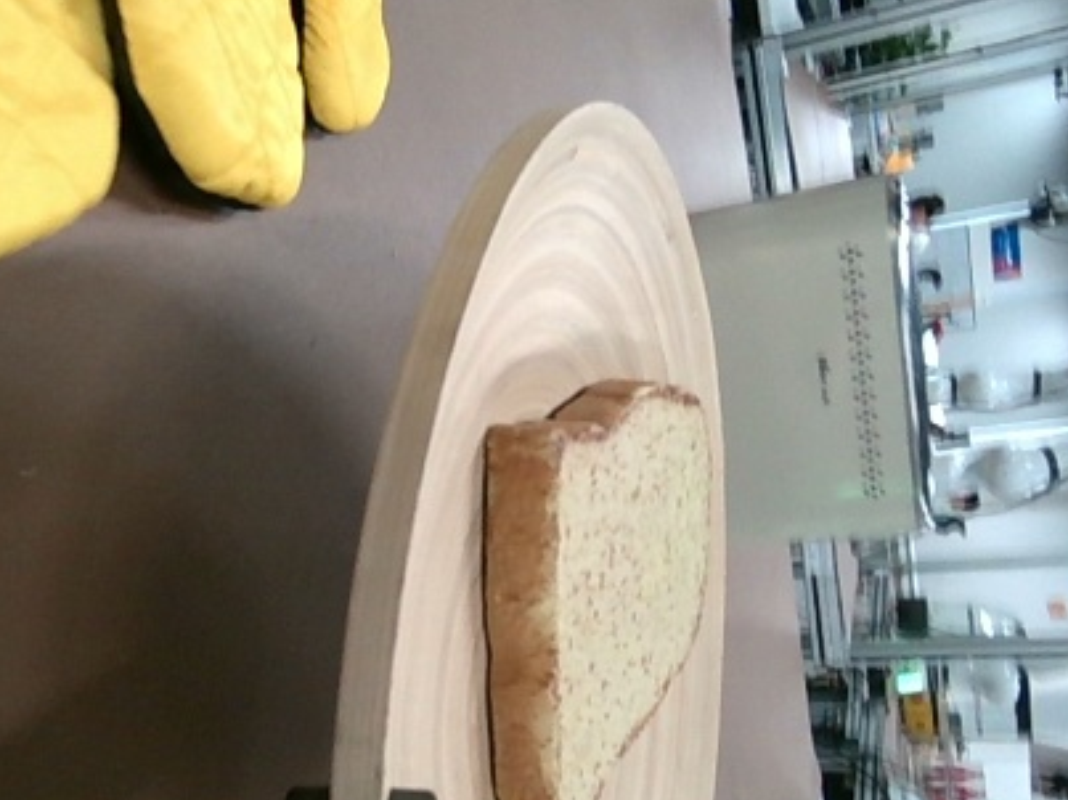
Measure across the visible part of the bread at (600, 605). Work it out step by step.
Actual size ≈ 10.0 cm
Edges: (600, 382), (600, 796)
Apparent size = 796 − 382 = 414 px
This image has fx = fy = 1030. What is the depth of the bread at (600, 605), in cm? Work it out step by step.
Depth = focal length × actual size ÷ apparent size = 1030 × 10.0 ÷ 414 = 24.9 cm
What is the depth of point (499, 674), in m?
0.22
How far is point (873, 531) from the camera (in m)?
0.72
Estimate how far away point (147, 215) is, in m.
0.27
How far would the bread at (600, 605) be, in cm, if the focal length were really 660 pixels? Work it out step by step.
Depth = focal length × actual size ÷ apparent size = 660 × 10.0 ÷ 414 = 15.9 cm
